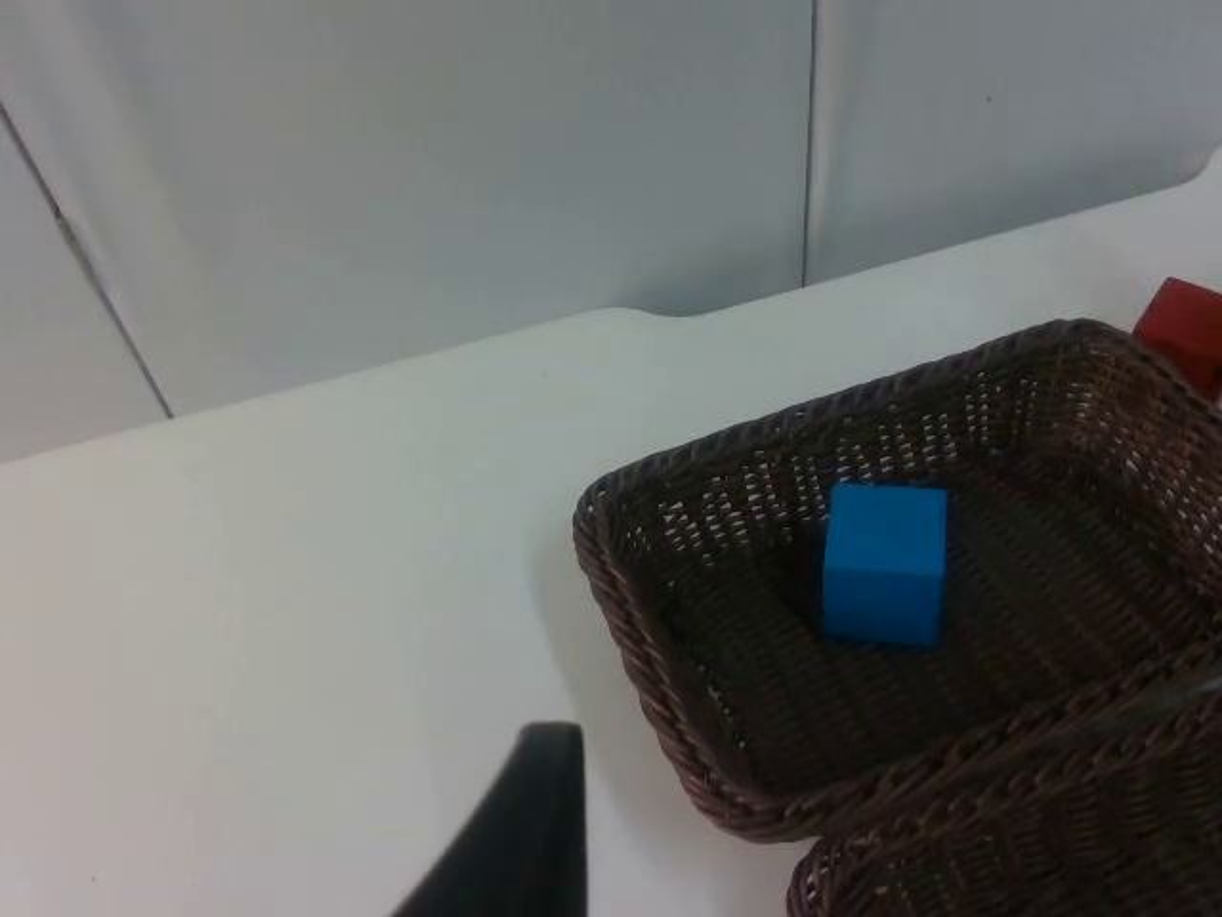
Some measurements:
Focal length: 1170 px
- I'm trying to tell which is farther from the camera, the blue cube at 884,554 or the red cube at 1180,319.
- The farther one is the red cube.
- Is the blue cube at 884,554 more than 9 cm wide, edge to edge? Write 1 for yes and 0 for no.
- 0
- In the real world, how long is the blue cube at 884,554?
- 6.8 cm.
